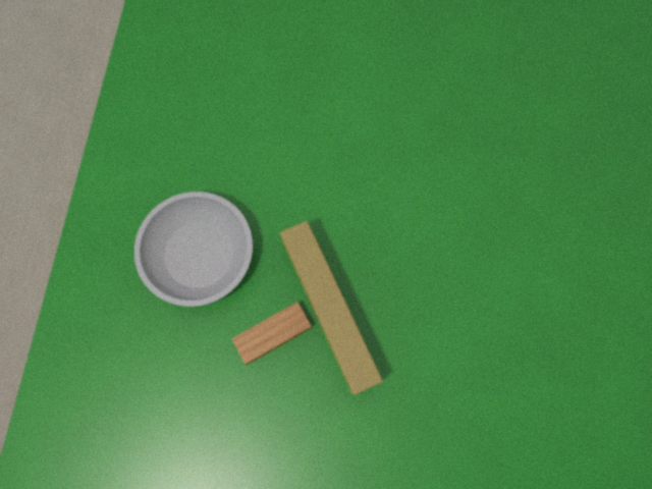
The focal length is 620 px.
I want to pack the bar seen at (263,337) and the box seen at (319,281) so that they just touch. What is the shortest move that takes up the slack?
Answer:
roughly 8 millimetres
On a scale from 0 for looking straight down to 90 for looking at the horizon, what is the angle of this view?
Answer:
roughly 15 deg
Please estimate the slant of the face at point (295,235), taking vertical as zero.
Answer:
roughly 90 deg
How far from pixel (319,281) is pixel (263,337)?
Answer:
roughly 66 millimetres
